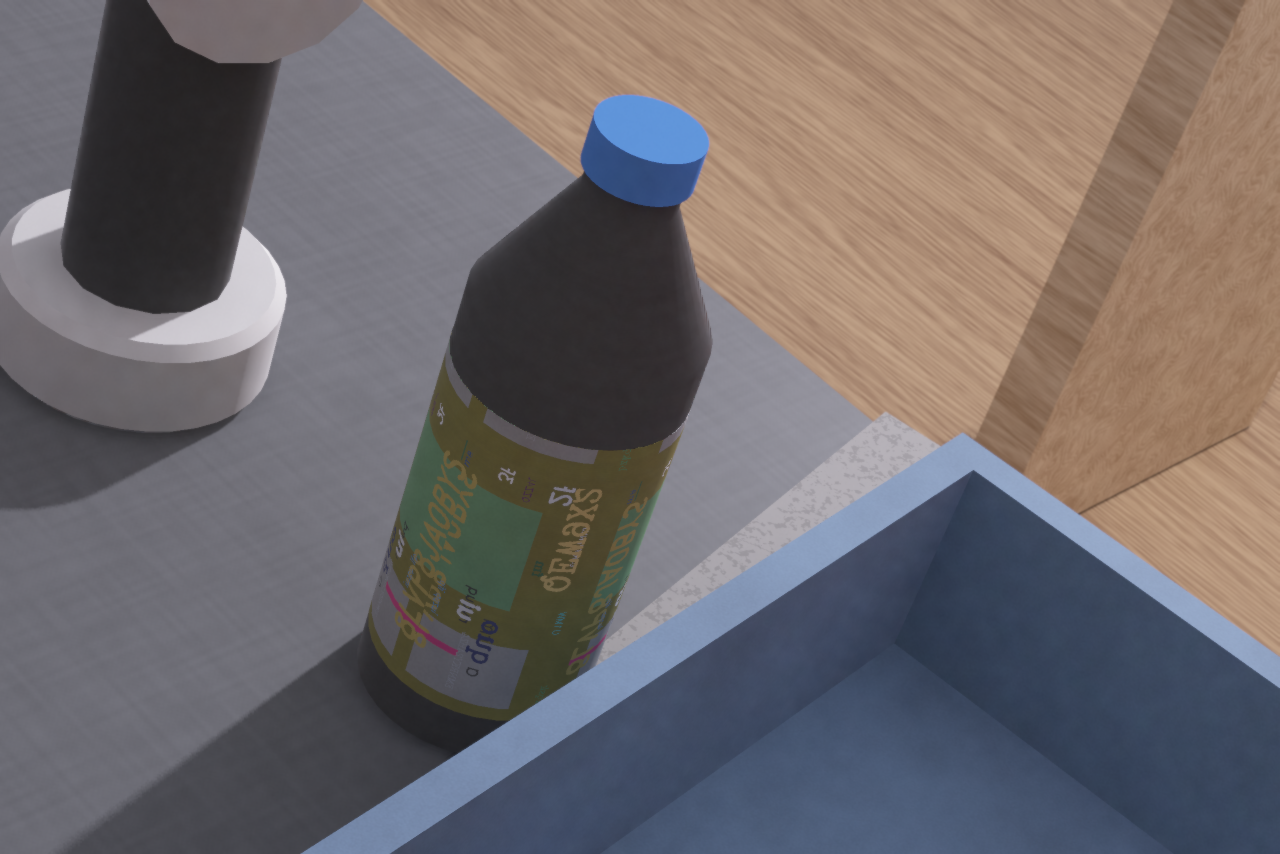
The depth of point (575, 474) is 72.2 cm.
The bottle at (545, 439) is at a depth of 71.5 cm.
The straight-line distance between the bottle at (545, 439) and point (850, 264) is 175.8 cm.
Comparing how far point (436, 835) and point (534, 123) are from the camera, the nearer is point (436, 835).
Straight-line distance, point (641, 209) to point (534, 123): 181.0 cm.
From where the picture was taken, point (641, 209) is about 69.6 cm away.
